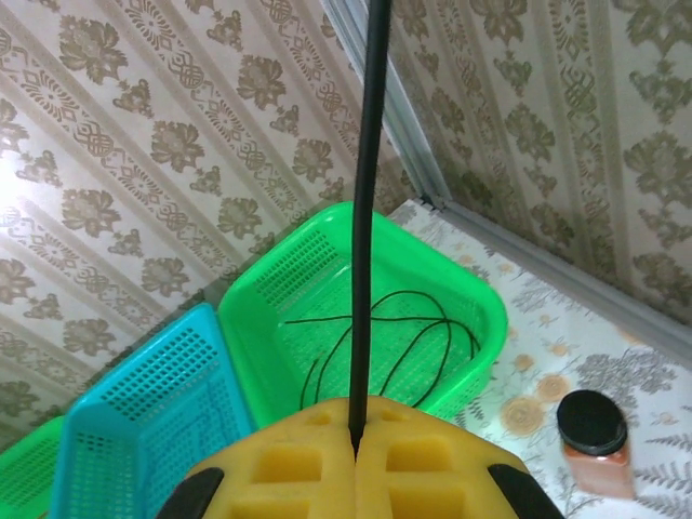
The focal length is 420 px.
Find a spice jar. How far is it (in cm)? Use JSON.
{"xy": [591, 424], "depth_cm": 28.4}
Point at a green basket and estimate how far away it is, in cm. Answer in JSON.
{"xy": [301, 280], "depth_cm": 66.9}
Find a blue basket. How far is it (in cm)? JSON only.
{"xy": [169, 408], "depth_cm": 65.2}
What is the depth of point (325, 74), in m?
0.597
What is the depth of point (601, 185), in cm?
39.8
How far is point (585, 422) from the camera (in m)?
0.286
